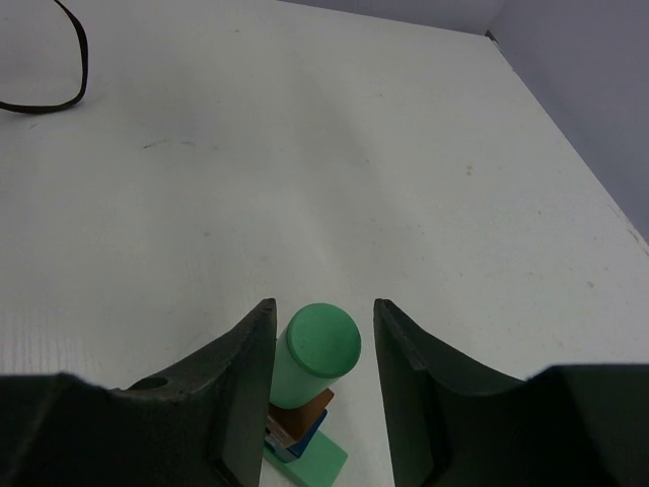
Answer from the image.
Q: In terms of distance to the camera, which is greater: the green cylinder at <320, 349> or the surface at <236, 414>?
A: green cylinder at <320, 349>
Q: The green cylinder at <320, 349> from the surface at <130, 174>, distance? Give it in cm. Just the number.
A: 24.8
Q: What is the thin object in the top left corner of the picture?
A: A black cable or cord
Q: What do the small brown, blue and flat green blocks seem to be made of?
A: They seem to be made of painted wood.
Q: What's the depth of the brown block at <299, 417> in this frame? Give it in cm. Just the number.
A: 18.9
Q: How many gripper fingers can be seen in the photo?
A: Two gripper fingers
